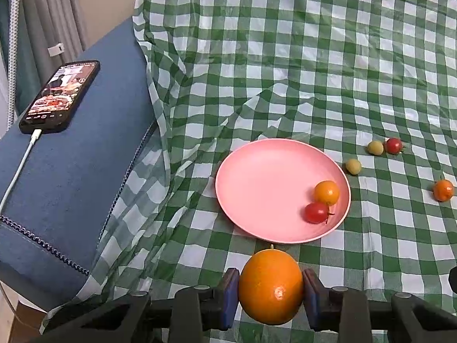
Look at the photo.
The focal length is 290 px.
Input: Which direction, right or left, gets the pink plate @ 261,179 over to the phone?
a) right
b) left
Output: b)
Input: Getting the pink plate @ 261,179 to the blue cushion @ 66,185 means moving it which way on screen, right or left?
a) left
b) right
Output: a)
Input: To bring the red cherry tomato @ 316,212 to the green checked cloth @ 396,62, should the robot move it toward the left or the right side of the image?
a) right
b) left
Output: a)
